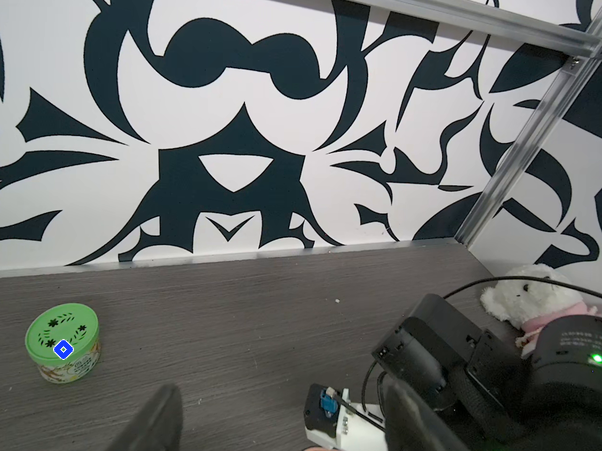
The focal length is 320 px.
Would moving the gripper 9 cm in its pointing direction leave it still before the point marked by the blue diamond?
Yes.
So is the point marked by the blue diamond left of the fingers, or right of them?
left
